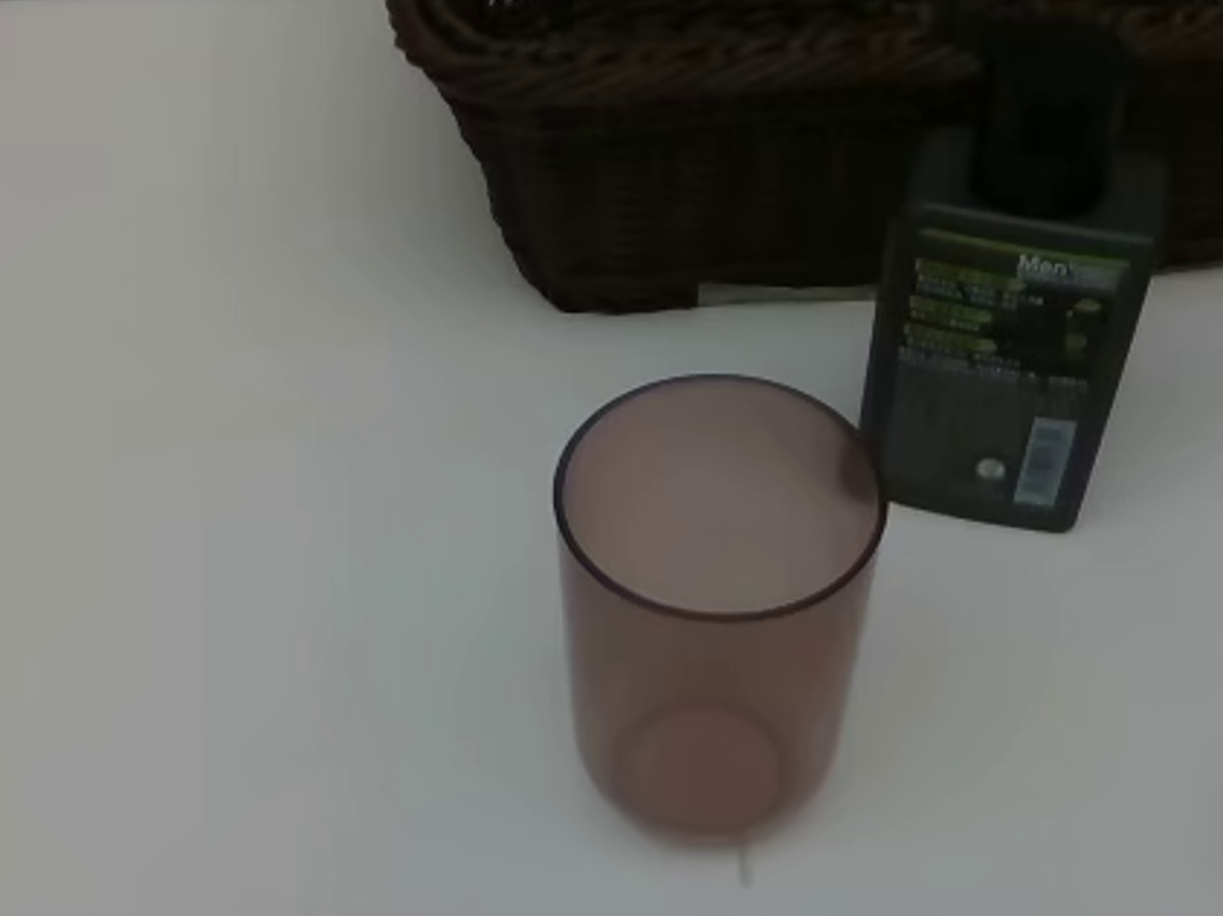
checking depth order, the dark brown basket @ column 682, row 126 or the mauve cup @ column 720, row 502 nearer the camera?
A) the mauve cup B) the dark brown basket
A
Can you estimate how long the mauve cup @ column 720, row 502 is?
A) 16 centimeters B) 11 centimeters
B
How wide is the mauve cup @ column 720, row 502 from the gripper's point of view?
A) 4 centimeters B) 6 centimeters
B
